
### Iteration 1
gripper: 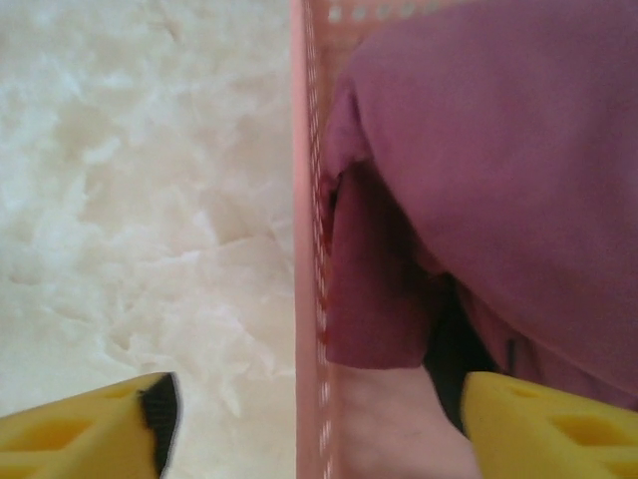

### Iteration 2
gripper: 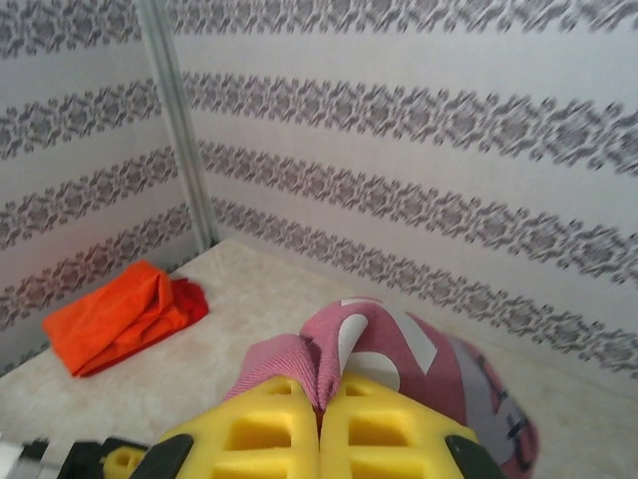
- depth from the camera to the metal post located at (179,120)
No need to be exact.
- Looks like 0.81 metres.
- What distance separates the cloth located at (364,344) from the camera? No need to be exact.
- Looks like 0.10 metres.
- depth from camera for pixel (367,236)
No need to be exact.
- Close to 0.67 metres.
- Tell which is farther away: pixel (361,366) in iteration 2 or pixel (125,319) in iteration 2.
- The more distant is pixel (125,319) in iteration 2.
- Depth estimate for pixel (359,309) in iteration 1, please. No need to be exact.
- The camera is 0.15 metres from pixel (359,309) in iteration 1.
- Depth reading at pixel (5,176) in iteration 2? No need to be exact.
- Approximately 0.61 metres.
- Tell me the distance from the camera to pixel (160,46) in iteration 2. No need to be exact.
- Pixel (160,46) in iteration 2 sits about 0.73 metres away.
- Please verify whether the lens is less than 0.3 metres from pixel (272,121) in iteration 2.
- no
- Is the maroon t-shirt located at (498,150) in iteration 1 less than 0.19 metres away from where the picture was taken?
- yes
